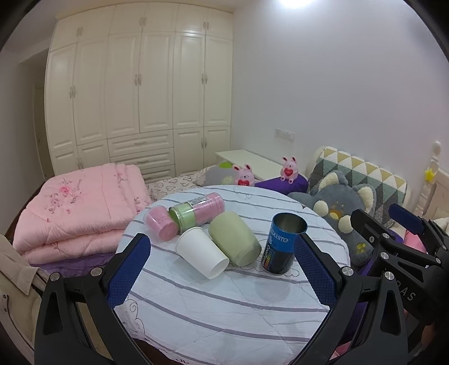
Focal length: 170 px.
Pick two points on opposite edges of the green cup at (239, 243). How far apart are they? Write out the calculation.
Physical size: about 12.0 cm
Endpoints: (216, 216), (254, 261)
Size in the image = sqrt((254 - 216)^2 + (261 - 216)^2) = 59 px
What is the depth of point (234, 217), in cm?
35.8
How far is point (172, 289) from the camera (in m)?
0.258
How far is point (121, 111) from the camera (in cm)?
154.7
